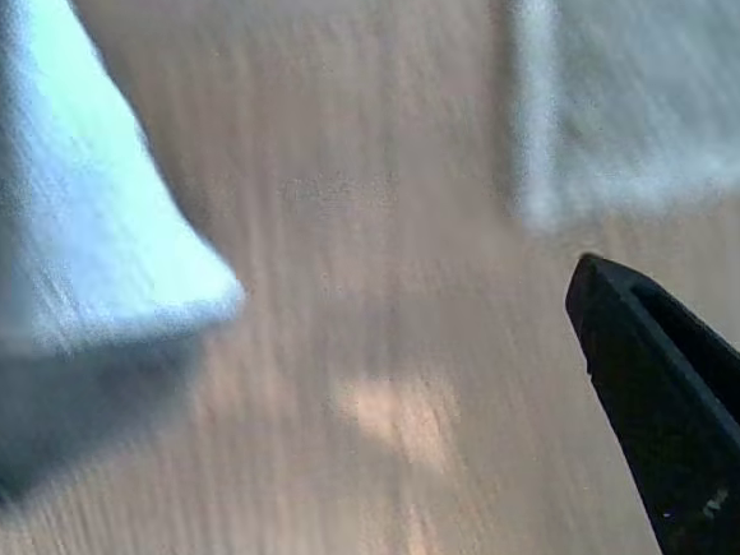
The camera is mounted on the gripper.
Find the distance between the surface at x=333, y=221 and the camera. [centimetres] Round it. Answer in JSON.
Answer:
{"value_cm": 21}
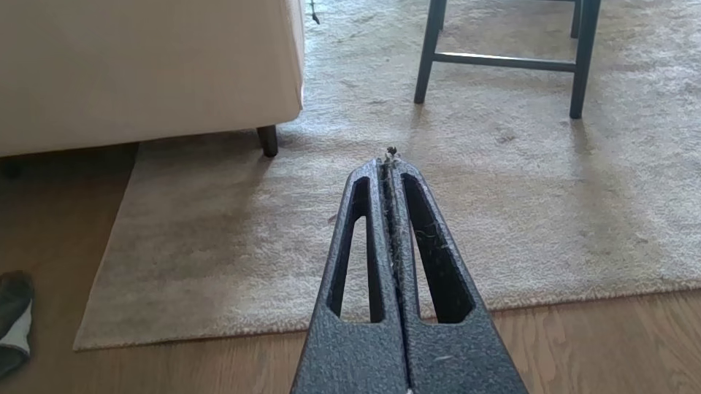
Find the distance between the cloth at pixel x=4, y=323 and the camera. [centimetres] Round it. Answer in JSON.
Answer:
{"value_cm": 84}
